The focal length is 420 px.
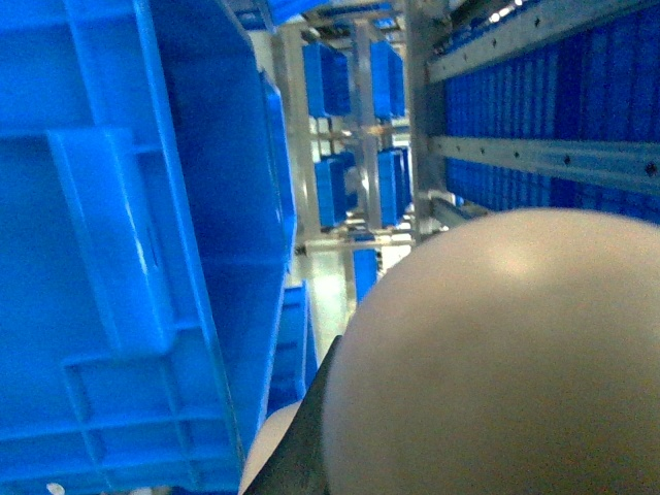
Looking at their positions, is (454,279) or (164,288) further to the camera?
(164,288)

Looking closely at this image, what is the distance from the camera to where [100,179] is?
0.16 m

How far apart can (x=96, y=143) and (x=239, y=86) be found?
41.9cm

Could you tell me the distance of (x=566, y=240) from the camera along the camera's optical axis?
0.06 meters

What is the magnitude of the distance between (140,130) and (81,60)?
3.2 cm

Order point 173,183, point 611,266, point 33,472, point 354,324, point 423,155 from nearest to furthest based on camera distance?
point 611,266
point 354,324
point 173,183
point 33,472
point 423,155

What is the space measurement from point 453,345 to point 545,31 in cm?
52.1

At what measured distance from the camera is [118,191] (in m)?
0.17

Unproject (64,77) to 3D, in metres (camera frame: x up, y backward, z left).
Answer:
(0.072, -0.165, 0.110)

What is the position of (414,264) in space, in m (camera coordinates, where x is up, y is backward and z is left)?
(-0.001, -0.074, -0.013)

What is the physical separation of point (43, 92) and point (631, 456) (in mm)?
211

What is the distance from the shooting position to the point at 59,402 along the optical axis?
0.21 m

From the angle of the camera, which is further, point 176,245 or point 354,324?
point 176,245

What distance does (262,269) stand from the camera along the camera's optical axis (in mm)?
595

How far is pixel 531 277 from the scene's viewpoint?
6.1 centimetres

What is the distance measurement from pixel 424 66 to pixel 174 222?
86.9 cm

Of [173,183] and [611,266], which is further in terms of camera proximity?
[173,183]

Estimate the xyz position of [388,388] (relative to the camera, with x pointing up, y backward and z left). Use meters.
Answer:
(-0.021, -0.065, -0.008)

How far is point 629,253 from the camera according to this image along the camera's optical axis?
2.42 inches

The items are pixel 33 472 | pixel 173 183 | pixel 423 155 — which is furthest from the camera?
pixel 423 155

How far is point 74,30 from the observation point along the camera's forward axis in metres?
0.16

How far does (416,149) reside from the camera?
967mm

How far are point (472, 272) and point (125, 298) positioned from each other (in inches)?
6.44
